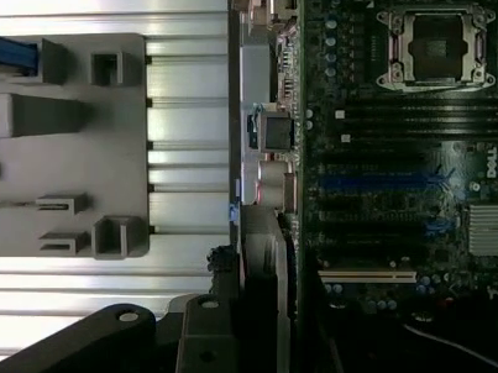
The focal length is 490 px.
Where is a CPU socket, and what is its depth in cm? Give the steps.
Pixel: (438, 53)
Endpoints: (388, 48), (486, 48)
Span in pixels = 486 - 388 = 98 px
Actual span ~ 8.4 cm
Depth = focal length * actual span / span in pixels = 490 * 8.4 / 98 = 42.0 cm
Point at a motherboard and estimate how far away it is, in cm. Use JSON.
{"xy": [443, 82], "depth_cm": 41.9}
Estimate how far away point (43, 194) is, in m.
0.46
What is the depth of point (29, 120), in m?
0.34
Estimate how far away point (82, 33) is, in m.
0.45
